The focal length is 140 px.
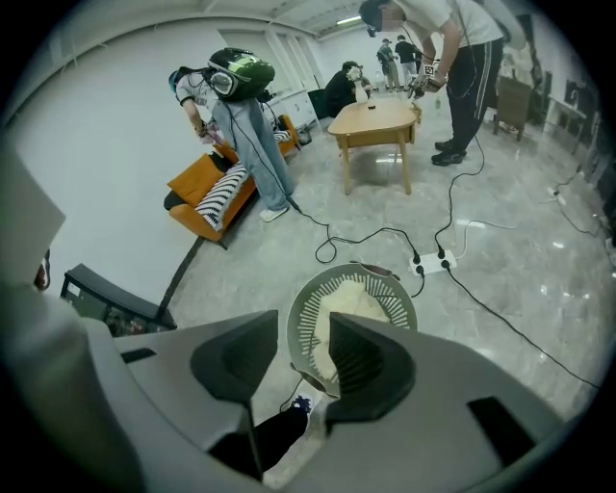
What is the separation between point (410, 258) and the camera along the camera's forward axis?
606mm

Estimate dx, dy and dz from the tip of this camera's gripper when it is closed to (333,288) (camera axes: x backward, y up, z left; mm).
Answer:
(-346, -96, -98)

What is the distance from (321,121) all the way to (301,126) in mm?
893

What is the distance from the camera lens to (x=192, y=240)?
150.9cm

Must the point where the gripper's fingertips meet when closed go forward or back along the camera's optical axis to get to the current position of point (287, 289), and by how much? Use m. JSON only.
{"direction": "forward", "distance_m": 0.692}

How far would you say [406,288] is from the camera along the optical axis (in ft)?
1.798

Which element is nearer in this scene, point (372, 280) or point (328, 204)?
point (372, 280)

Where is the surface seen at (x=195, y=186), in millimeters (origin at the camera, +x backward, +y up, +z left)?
(-1232, 570, 1117)

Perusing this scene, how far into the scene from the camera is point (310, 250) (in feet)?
2.877

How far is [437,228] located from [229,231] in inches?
68.04

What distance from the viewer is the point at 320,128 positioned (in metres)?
2.284

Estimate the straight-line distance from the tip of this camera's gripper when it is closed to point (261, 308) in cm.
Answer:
80.8

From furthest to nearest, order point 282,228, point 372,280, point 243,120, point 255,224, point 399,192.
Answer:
point 255,224 > point 282,228 > point 399,192 > point 243,120 > point 372,280

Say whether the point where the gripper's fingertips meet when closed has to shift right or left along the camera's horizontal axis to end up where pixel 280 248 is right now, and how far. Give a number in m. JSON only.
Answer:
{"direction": "left", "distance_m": 0.163}

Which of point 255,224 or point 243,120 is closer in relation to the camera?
point 243,120

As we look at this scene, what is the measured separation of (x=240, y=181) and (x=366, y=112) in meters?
1.148

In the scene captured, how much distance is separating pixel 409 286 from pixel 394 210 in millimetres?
462

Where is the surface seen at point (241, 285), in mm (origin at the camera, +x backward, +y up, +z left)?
(-959, -306, 453)

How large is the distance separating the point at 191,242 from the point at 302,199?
1.427 m

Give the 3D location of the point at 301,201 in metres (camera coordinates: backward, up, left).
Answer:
(-1.187, 0.337, 0.030)

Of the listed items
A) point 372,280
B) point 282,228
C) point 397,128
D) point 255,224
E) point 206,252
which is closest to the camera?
point 372,280

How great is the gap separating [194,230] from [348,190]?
144.7cm

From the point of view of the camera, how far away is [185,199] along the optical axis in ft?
3.851

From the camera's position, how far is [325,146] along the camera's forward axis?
1.684 meters

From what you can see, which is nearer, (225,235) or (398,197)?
(398,197)

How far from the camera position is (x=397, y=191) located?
85.8cm

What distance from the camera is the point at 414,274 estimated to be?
56.2 centimetres
